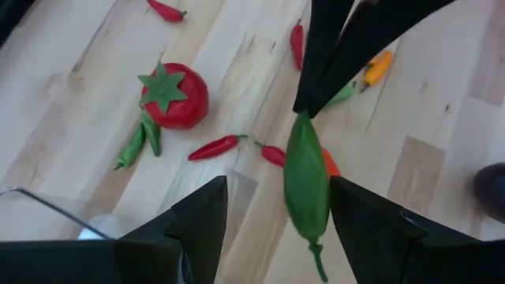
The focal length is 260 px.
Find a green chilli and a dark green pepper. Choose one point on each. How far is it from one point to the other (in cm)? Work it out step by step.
Green chilli: pixel (151, 132), depth ~ 27.8 cm
Dark green pepper: pixel (305, 178), depth ~ 9.8 cm
Gap in the image plane ~ 13.4 cm
Depth gap = 27.8 - 9.8 = 18.0 cm
Distance = sqrt(gap in the image plane**2 + depth gap**2) = sqrt(13.4**2 + 18.0**2) = 22.4 cm
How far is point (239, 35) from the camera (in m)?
0.313
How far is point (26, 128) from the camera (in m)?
0.293
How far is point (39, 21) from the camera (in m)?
0.320
